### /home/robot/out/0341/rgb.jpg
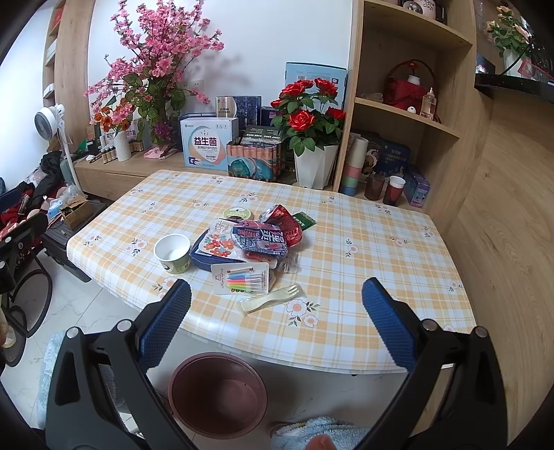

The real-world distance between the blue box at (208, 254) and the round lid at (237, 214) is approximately 20 centimeters.
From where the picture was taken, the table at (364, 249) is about 53 centimeters away.
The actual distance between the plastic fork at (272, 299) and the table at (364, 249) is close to 29 centimeters.
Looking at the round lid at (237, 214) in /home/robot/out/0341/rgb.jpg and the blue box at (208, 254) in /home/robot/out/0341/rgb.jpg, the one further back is the round lid.
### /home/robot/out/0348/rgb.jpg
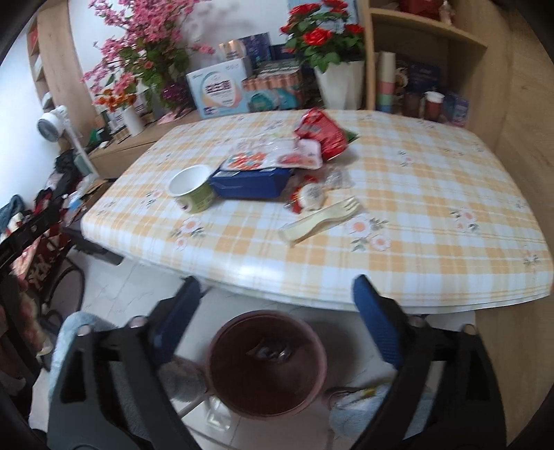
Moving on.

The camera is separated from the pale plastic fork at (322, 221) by 29 centimeters.
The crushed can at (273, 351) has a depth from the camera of 56 centimeters.
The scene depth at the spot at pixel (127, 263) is 96 centimeters.
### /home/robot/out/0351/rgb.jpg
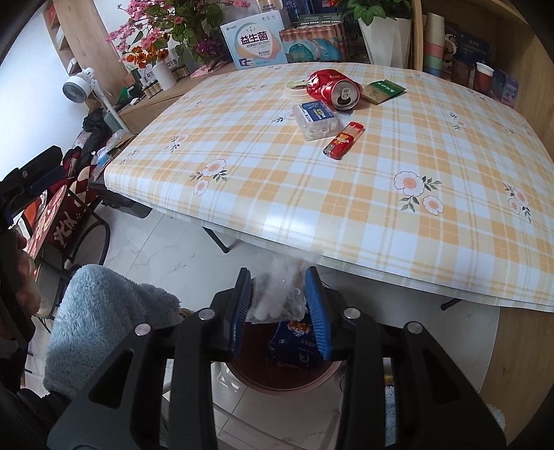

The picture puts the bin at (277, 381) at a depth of 36 centimeters.
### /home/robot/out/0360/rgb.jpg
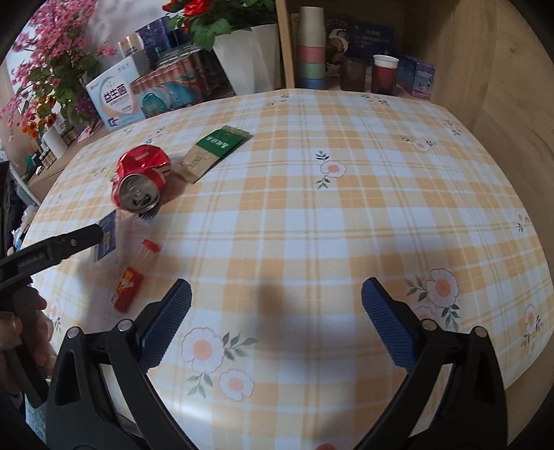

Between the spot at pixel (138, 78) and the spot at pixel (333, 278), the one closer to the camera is the spot at pixel (333, 278).
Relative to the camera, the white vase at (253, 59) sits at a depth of 38 centimeters.
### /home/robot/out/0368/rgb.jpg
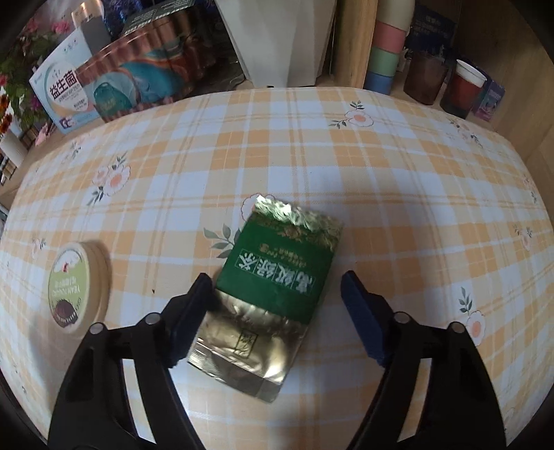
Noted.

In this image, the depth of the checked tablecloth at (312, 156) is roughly 17 centimeters.
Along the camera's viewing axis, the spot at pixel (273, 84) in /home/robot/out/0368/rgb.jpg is 26 centimeters out.
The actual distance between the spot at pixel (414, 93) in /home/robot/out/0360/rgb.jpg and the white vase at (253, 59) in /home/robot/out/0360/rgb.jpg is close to 45 centimeters.
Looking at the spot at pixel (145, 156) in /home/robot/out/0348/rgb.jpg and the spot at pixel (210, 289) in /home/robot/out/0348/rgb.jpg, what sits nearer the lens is the spot at pixel (145, 156) in /home/robot/out/0348/rgb.jpg.
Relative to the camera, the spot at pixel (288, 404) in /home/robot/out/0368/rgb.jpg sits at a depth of 9 centimeters.
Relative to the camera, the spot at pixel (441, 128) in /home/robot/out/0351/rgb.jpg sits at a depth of 25 centimeters.
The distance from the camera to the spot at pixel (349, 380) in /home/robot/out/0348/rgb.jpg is 50 centimeters.
